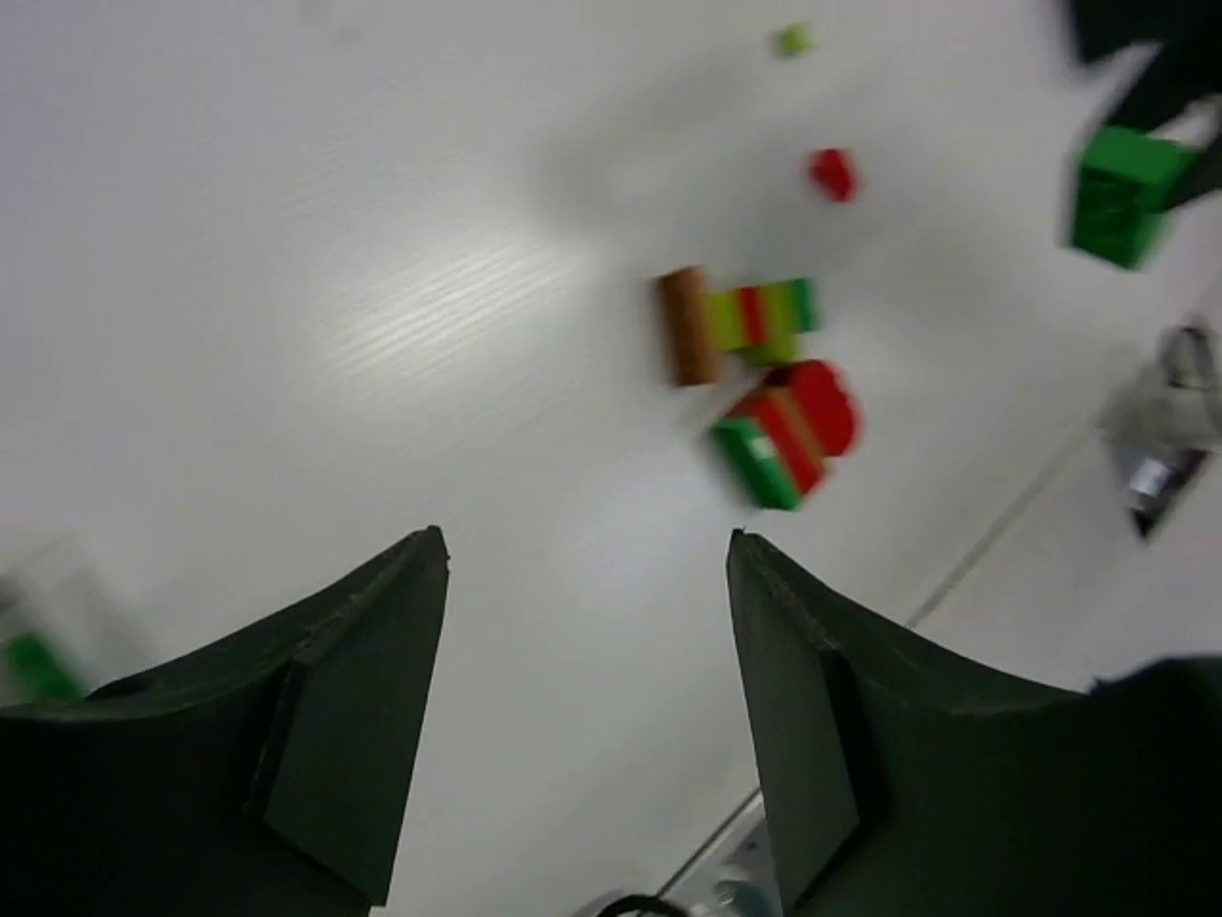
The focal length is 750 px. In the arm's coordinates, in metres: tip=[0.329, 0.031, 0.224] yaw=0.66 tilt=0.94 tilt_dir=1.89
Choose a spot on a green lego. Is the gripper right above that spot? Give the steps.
Green lego: at (1131, 170)
Going straight down, the gripper lands at: (407, 498)
Error right in the image ~ 0.227 m
Error up in the image ~ 0.121 m
Image right, in the arm's axes = (cos(yaw), sin(yaw)) = (cos(0.66), sin(0.66)) = (0.790, 0.613)
Image up, in the arm's axes = (-sin(yaw), cos(yaw)) = (-0.613, 0.790)
Move = error right * image right + error up * image up = 0.227 * (0.790, 0.613) + 0.121 * (-0.613, 0.790) = (0.105, 0.235) m
Target = tip + move = (0.329, 0.031) + (0.105, 0.235) = (0.434, 0.266) m
Distance to move = sqrt(0.105**2 + 0.235**2) = 0.257 m
Lined up (within 0.02 m)? 0.257 >= 0.02, so no
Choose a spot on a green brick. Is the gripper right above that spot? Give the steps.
Green brick: at (749, 449)
Going straight down, the gripper lands at: (407, 498)
Error right in the image ~ 0.187 m
Error up in the image ~ 0.022 m
Image right, in the arm's axes = (cos(yaw), sin(yaw)) = (cos(0.66), sin(0.66)) = (0.790, 0.613)
Image up, in the arm's axes = (-sin(yaw), cos(yaw)) = (-0.613, 0.790)
Move = error right * image right + error up * image up = 0.187 * (0.790, 0.613) + 0.022 * (-0.613, 0.790) = (0.134, 0.132) m
Target = tip + move = (0.329, 0.031) + (0.134, 0.132) = (0.463, 0.163) m
Distance to move = sqrt(0.134**2 + 0.132**2) = 0.188 m
Lined up (within 0.02 m)? 0.188 >= 0.02, so no
